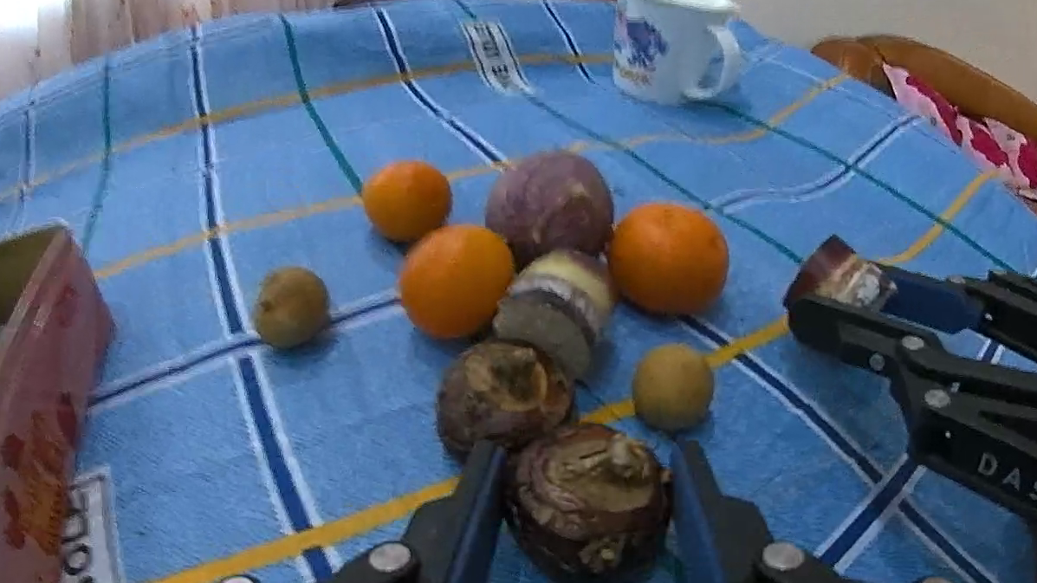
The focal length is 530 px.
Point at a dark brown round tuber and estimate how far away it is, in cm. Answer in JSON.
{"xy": [503, 393], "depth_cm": 13.7}
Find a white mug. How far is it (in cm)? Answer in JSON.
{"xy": [671, 22], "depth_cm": 35.5}
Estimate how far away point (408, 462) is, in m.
0.139
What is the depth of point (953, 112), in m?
1.940
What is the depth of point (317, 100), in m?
0.317
